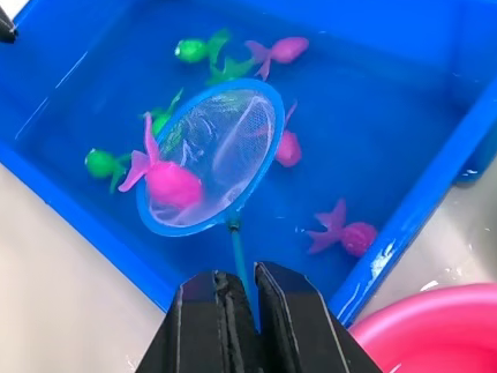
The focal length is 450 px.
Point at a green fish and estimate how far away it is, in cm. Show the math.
Position in the image: (189, 50)
Edges: (178, 57), (224, 44)
Size in the image = sqrt((224 - 178)**2 + (57 - 44)**2) = 48 px
True size ~ 3.2 cm
Depth = focal length * true size / size in the image = 450 * 3.2 / 48 = 30.0 cm
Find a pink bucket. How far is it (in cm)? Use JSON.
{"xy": [482, 362], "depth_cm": 19.4}
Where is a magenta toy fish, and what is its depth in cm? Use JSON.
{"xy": [356, 237], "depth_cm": 22.5}
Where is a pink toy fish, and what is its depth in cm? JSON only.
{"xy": [174, 186], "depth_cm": 20.4}
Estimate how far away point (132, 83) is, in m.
0.33
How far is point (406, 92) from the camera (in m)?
0.25
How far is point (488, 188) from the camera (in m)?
0.23
